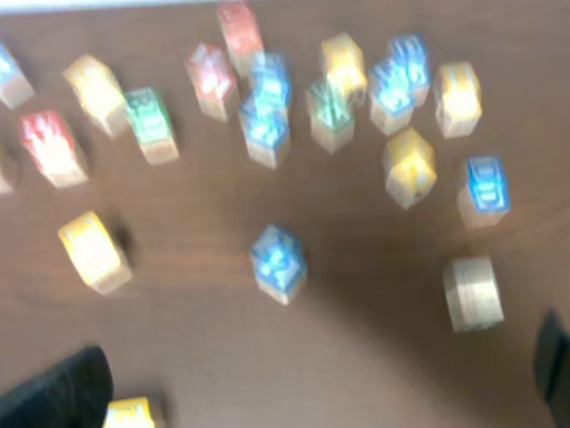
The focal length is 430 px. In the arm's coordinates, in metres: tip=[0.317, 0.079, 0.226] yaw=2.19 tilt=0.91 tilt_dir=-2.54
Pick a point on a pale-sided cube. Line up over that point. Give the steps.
Pale-sided cube: pixel (278, 262)
Spot straight below the gripper: (309, 423)
Gap right in the picture ≈ -0.025 m
Gap up in the picture ≈ 0.110 m
Picture right, in the arm's axes = (cos(yaw), sin(yaw)) = (cos(2.19), sin(2.19)) = (-0.580, 0.814)
Picture up, in the arm's axes = (-sin(yaw), cos(yaw)) = (-0.814, -0.580)
Move = gap right * picture right + gap up * picture up = -0.025 * (-0.580, 0.814) + 0.110 * (-0.814, -0.580) = (-0.075, -0.084) m
Goal = tip + move = (0.317, 0.079) + (-0.075, -0.084) = (0.242, -0.005) m
Length of the move = sqrt((-0.075)^2 + (-0.084)^2) = 0.113 m
Lined up already (within 0.02 m)? 0.113 >= 0.02, so no
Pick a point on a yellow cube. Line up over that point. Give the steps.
Yellow cube: pixel (458, 95)
Spot straight below the gripper: (309, 423)
Gap right in the picture ≈ 0.137 m
Gap up in the picture ≈ 0.279 m
Picture right, in the arm's axes = (cos(yaw), sin(yaw)) = (cos(2.19), sin(2.19)) = (-0.580, 0.814)
Picture up, in the arm's axes = (-sin(yaw), cos(yaw)) = (-0.814, -0.580)
Move = gap right * picture right + gap up * picture up = 0.137 * (-0.580, 0.814) + 0.279 * (-0.814, -0.580) = (-0.307, -0.050) m
Goal = tip + move = (0.317, 0.079) + (-0.307, -0.050) = (0.010, 0.029) m
Length of the move = sqrt((-0.307)^2 + (-0.050)^2) = 0.311 m
Lined up already (within 0.02 m)? 0.311 >= 0.02, so no
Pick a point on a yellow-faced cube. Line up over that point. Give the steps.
Yellow-faced cube: pixel (95, 255)
Spot straight below the gripper: (309, 423)
Gap right in the picture ≈ -0.165 m
Gap up in the picture ≈ 0.114 m
Picture right, in the arm's axes = (cos(yaw), sin(yaw)) = (cos(2.19), sin(2.19)) = (-0.580, 0.814)
Picture up, in the arm's axes = (-sin(yaw), cos(yaw)) = (-0.814, -0.580)
Move = gap right * picture right + gap up * picture up = -0.165 * (-0.580, 0.814) + 0.114 * (-0.814, -0.580) = (0.003, -0.200) m
Goal = tip + move = (0.317, 0.079) + (0.003, -0.200) = (0.320, -0.121) m
Length of the move = sqrt(0.003^2 + (-0.200)^2) = 0.200 m
Lined up already (within 0.02 m)? 0.200 >= 0.02, so no
